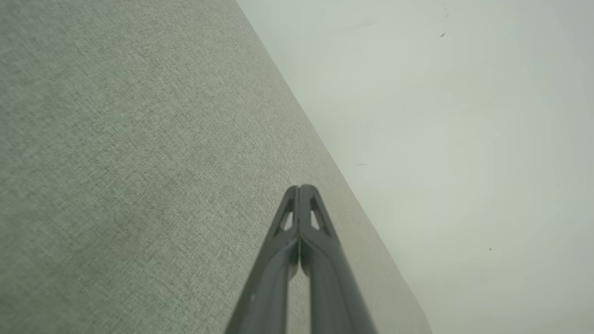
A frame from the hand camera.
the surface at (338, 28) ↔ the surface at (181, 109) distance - 0.44 m.
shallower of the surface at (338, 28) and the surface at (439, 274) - The surface at (338, 28).
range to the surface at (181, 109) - 0.22 m.
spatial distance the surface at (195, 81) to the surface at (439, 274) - 0.85 m.
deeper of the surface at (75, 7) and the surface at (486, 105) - The surface at (486, 105).
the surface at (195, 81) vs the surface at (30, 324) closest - The surface at (30, 324).
